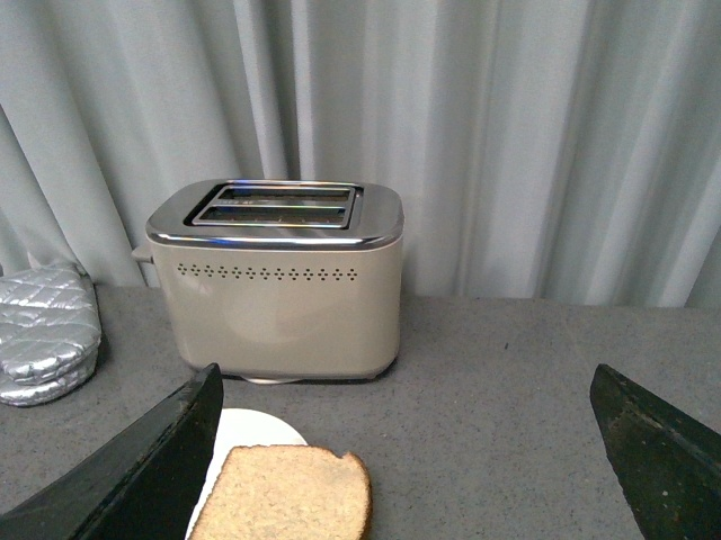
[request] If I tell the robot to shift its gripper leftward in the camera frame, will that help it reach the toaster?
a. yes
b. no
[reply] a
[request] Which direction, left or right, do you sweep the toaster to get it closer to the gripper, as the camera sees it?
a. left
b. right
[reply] b
